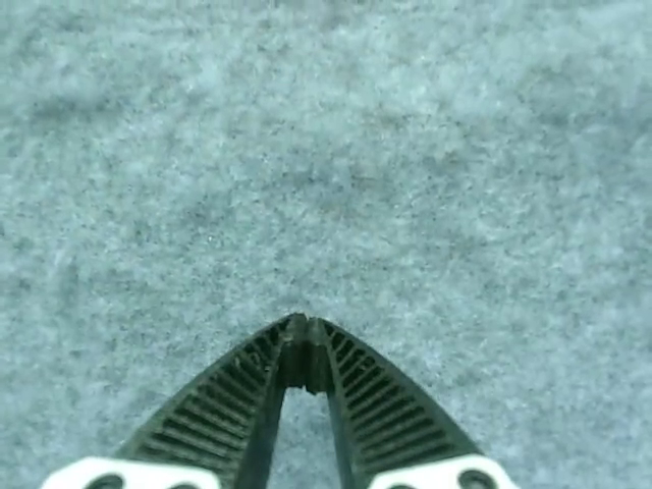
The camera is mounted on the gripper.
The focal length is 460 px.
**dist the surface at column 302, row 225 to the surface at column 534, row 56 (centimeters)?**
9.3 centimeters

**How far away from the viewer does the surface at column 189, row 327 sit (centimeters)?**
14.5 centimeters

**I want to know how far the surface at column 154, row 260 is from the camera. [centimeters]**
14.8 centimeters

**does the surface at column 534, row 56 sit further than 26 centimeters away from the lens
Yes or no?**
No

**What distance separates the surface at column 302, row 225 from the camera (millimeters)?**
147 millimeters

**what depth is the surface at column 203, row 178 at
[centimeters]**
15.1 centimeters

